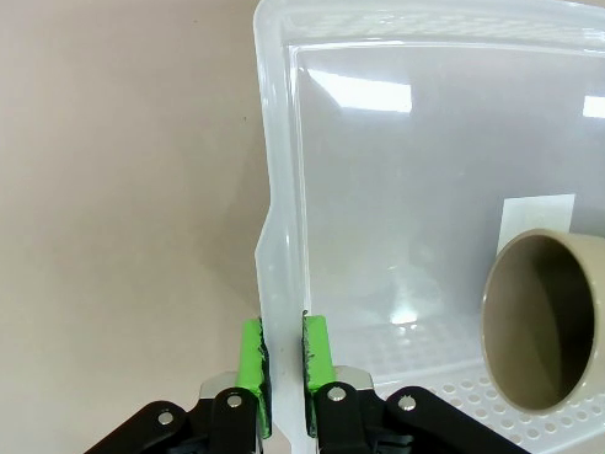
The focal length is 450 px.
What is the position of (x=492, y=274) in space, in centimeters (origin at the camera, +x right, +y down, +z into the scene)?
(10.1, 2.6, 22.1)

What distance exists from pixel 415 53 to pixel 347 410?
157 millimetres

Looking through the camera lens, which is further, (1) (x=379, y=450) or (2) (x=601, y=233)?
(2) (x=601, y=233)

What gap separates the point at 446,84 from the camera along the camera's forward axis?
0.636 ft

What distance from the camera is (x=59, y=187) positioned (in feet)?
0.735

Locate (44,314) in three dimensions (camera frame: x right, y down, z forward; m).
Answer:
(-0.170, 0.060, 0.258)

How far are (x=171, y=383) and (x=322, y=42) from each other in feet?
0.754

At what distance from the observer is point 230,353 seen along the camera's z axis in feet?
0.871

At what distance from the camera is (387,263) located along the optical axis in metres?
0.230

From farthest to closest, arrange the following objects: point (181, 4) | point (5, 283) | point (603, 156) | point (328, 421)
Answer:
point (5, 283) > point (603, 156) > point (181, 4) > point (328, 421)

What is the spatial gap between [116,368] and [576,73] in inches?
13.12

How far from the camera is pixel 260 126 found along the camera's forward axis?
0.693 feet

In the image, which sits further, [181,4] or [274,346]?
[181,4]

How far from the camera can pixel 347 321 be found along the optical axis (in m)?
0.245

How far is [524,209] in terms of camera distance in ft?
0.727

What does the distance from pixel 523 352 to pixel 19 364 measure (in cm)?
33.9

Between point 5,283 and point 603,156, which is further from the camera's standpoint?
point 5,283

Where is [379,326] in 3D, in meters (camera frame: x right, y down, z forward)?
(0.044, 0.057, 0.248)

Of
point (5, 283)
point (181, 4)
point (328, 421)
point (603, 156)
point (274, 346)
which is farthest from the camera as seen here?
point (5, 283)

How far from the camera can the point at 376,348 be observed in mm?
252

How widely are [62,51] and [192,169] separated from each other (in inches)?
3.74

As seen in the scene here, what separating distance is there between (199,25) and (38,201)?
138 mm

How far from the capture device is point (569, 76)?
7.69 inches
